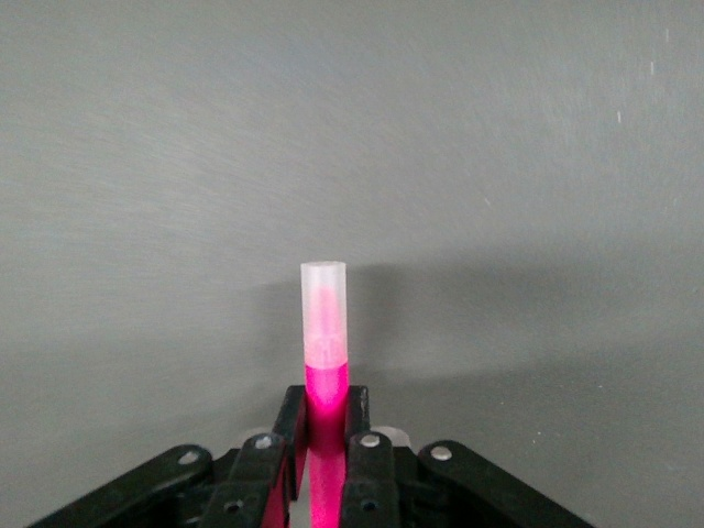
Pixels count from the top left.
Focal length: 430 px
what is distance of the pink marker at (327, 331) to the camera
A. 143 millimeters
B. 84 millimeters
A. 143 millimeters
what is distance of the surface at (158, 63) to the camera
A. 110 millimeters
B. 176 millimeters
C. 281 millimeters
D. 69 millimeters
B. 176 millimeters
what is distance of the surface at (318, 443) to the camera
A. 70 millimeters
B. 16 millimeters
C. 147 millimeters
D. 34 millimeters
C. 147 millimeters
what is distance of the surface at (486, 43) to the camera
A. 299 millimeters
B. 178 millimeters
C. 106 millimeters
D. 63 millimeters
B. 178 millimeters
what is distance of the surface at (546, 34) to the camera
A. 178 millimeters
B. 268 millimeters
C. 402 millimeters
A. 178 millimeters
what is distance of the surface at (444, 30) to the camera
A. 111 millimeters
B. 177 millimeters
B. 177 millimeters
